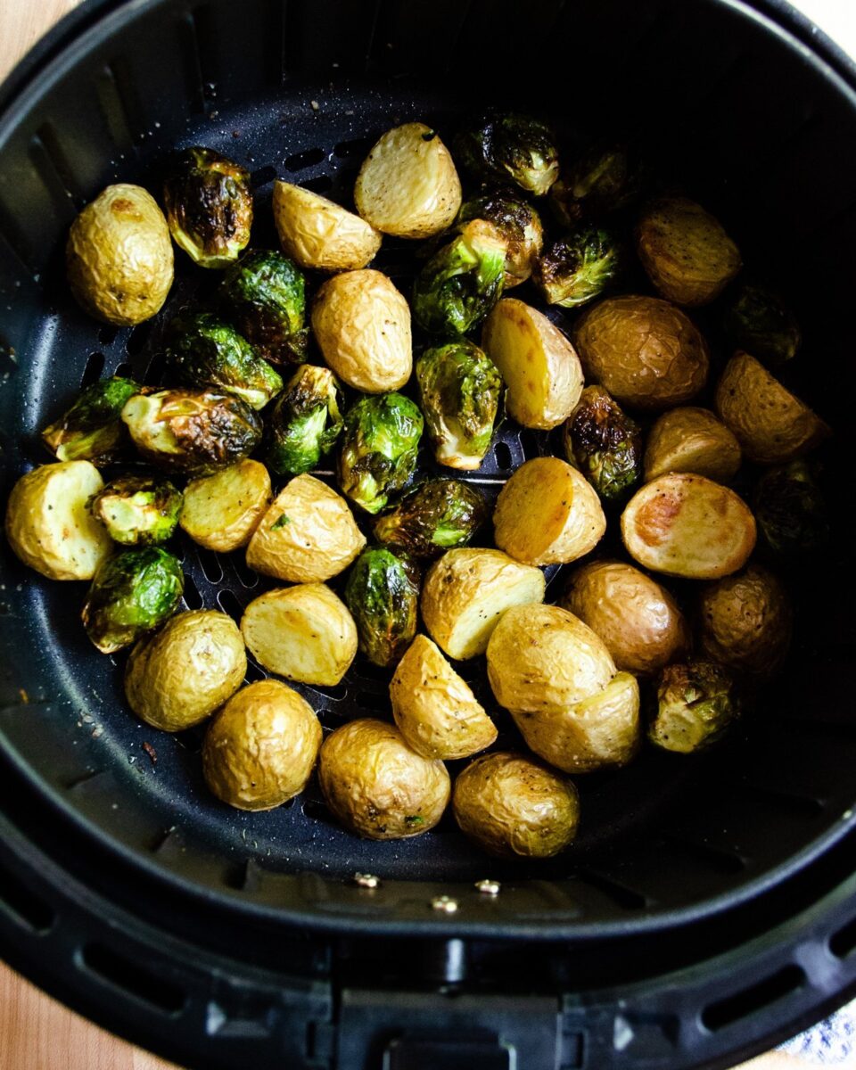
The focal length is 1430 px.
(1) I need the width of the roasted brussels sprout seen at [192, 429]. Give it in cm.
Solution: roughly 2 cm
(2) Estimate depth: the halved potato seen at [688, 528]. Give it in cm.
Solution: roughly 42 cm
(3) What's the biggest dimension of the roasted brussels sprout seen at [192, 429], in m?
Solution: roughly 0.04 m
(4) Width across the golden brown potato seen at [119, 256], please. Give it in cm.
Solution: roughly 3 cm
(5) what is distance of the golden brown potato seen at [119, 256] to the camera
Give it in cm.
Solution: roughly 39 cm
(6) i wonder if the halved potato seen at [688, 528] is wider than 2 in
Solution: no
